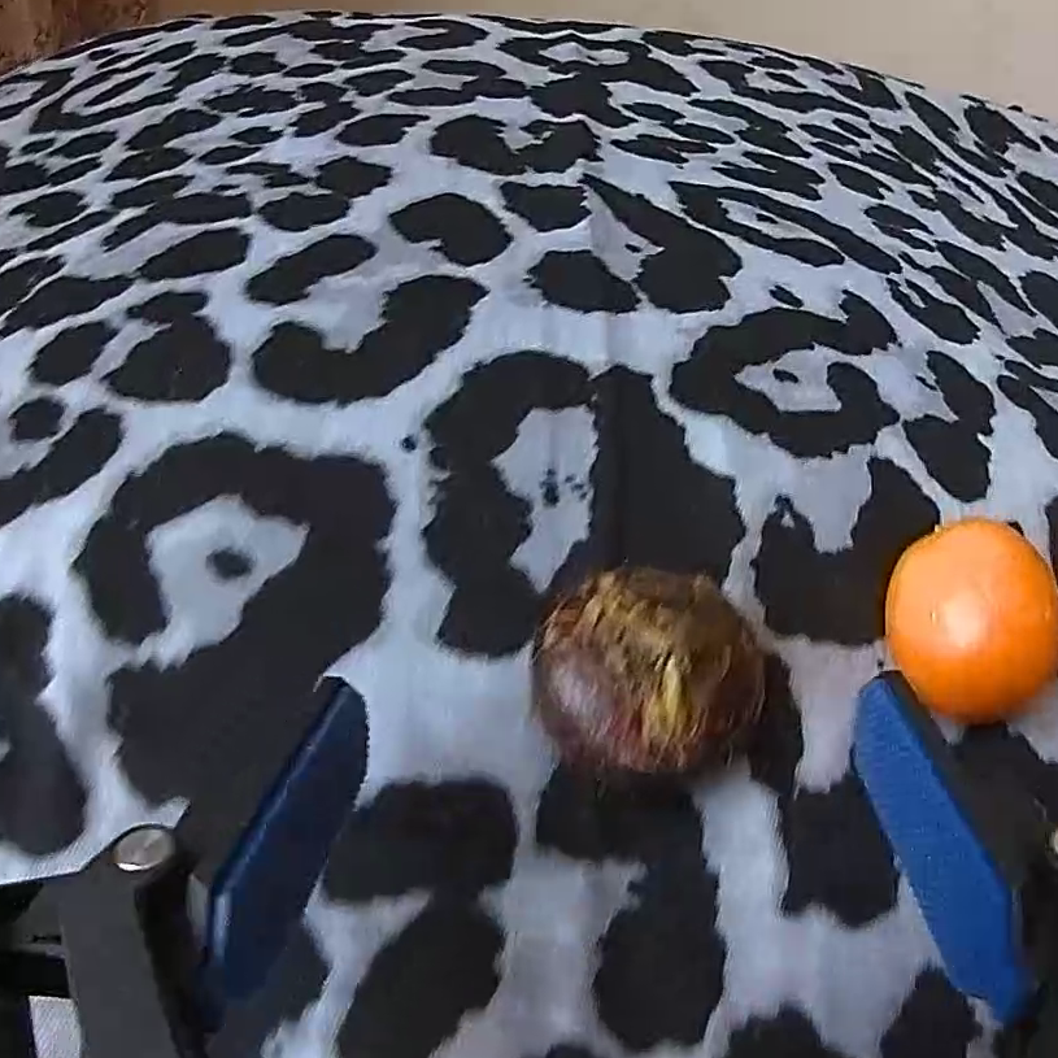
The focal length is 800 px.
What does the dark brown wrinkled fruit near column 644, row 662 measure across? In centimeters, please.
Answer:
~4.0 cm.
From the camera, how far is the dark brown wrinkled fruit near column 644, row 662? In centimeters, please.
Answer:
~12.5 cm.
